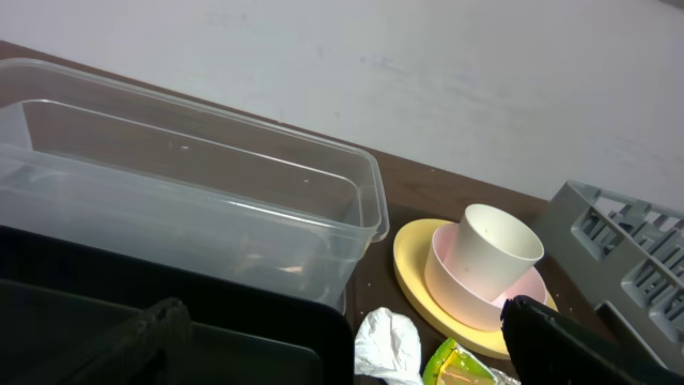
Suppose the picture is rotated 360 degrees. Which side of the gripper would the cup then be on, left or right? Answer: Right
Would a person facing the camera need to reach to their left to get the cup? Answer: Yes
